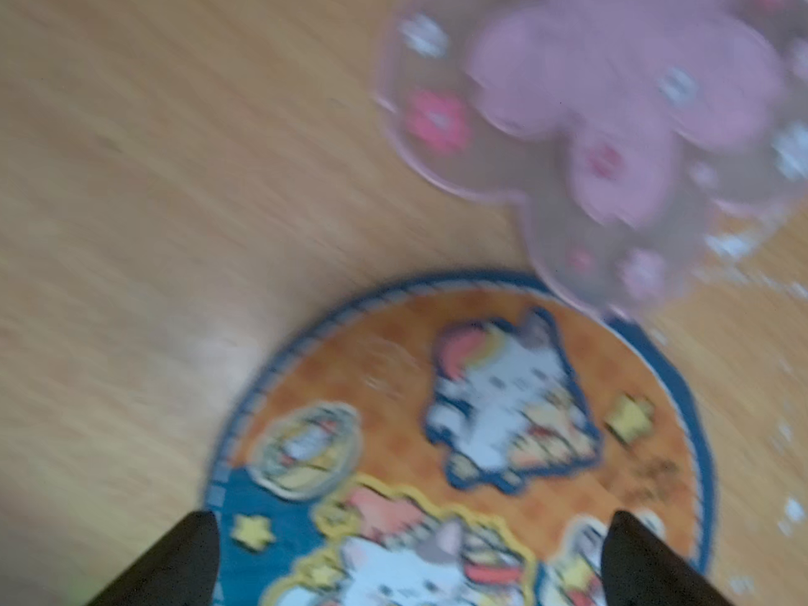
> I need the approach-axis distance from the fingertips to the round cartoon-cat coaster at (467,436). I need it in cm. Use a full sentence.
The forward distance from the fingertips along the gripper's pointing direction to the round cartoon-cat coaster at (467,436) is 4.4cm.
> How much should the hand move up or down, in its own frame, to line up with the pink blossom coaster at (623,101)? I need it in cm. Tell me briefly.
Move the gripper 7.9cm up.
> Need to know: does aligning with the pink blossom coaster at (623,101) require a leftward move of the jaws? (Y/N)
N
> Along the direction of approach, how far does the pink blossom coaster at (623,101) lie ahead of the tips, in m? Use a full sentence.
Along the tool axis, the pink blossom coaster at (623,101) sits beyond the tool tip by 0.083m.
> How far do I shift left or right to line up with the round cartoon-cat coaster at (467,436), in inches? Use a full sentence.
The left-right offset of the round cartoon-cat coaster at (467,436) with respect to the end effector is 1.0in to the right.
